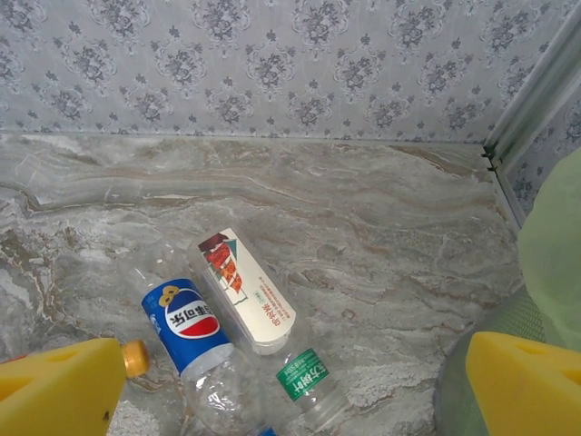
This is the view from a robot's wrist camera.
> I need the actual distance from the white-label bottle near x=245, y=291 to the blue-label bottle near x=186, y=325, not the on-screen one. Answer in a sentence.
The distance is about 5.8 cm.
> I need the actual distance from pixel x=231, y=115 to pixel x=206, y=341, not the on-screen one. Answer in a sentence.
The distance is about 34.1 cm.
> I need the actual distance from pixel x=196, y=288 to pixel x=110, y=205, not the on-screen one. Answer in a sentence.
The distance is about 18.7 cm.
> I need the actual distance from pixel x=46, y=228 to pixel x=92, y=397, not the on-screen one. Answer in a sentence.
The distance is about 42.4 cm.
